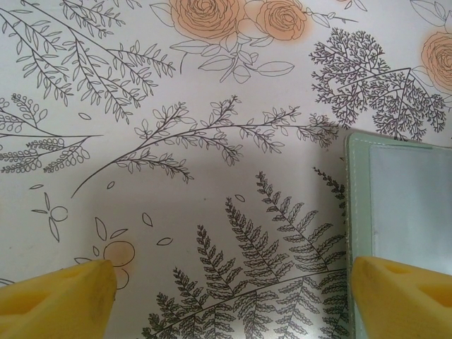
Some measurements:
Query: What's the along-axis gap between the gripper tips and the wallpaper near [174, 130]?
Result: 55 mm.
Query: teleop check: sideways distance from claw to the wallpaper near [174, 130]?
Result: Left: 27 mm.
Query: how much the gripper must go left-right, up-down and front-back for touching the sage-green card holder near [399, 180]?
Result: Right: 82 mm, up: 8 mm, forward: 50 mm.
